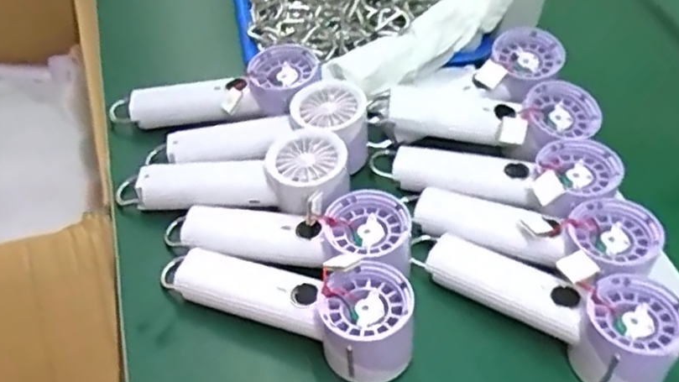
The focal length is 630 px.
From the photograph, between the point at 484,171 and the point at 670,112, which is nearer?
the point at 484,171

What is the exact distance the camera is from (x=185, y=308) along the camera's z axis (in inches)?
18.77

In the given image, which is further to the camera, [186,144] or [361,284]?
[186,144]

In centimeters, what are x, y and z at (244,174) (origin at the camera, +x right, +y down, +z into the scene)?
(-7.8, -1.3, 51.5)

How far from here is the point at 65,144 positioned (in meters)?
0.790

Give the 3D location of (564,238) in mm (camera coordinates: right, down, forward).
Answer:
(166, 36, 482)

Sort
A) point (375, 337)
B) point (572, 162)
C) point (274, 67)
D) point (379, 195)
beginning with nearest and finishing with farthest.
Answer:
1. point (375, 337)
2. point (379, 195)
3. point (572, 162)
4. point (274, 67)

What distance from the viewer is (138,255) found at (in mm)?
509

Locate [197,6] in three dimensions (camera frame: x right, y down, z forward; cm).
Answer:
(-26.3, -33.7, 117.7)

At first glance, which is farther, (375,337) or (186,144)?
(186,144)

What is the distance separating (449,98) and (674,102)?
0.672 m

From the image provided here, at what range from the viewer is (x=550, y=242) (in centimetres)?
48.4

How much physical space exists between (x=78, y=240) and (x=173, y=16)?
2.464 feet

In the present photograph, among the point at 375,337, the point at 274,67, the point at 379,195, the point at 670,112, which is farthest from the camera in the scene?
the point at 670,112

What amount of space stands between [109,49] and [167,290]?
84.2cm

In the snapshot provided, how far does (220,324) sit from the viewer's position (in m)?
0.463

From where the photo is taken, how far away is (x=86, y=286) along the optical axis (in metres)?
0.550

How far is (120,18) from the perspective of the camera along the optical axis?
113.5 centimetres

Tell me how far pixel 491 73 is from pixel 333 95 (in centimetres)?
15.7

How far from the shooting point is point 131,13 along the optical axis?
113.2 cm

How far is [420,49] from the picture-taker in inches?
24.83

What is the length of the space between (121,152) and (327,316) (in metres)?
0.285

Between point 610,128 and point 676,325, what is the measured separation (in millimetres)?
847
